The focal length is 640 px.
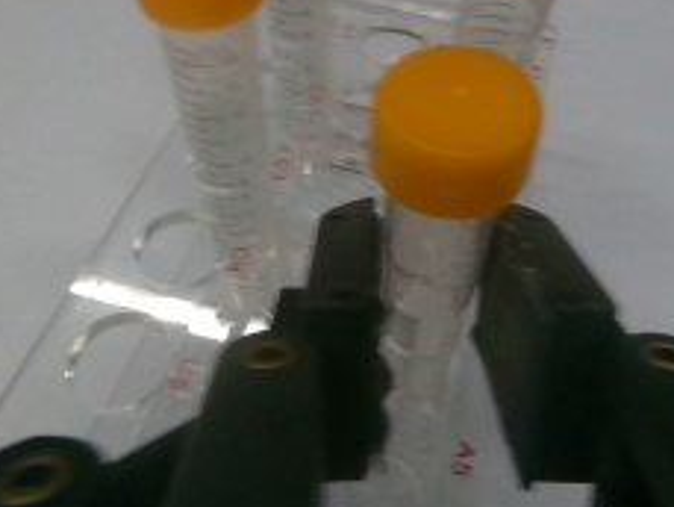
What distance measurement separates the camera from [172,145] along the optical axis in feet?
0.766

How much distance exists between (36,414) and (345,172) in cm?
11.7

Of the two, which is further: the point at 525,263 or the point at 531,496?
the point at 531,496

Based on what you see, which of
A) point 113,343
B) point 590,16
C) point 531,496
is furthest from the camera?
point 590,16

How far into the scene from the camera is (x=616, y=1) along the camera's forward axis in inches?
11.13

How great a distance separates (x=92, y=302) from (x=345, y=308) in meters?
0.144

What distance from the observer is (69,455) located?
0.206 feet

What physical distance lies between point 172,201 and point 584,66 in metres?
0.174

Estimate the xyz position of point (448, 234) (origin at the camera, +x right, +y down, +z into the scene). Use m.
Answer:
(0.013, -0.002, 0.073)

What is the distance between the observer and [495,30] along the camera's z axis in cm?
11.2

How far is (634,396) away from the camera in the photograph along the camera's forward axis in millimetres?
65

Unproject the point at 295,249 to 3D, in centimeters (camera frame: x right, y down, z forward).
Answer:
(-1.3, -0.2, 20.2)

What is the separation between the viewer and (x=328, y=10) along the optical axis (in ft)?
0.510

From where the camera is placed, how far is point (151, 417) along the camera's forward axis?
17.8 centimetres

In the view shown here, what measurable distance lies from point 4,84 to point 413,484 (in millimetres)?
213

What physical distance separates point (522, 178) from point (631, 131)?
0.664 feet

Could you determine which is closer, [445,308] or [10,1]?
[445,308]

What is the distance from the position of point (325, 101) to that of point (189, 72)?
0.253 ft

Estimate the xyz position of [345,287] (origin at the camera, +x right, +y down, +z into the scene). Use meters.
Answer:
(0.001, 0.004, 0.079)

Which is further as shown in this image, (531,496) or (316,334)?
(531,496)

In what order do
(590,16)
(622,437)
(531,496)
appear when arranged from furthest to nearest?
(590,16) > (531,496) > (622,437)

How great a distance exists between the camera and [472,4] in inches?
4.36

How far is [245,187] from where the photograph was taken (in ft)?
0.447
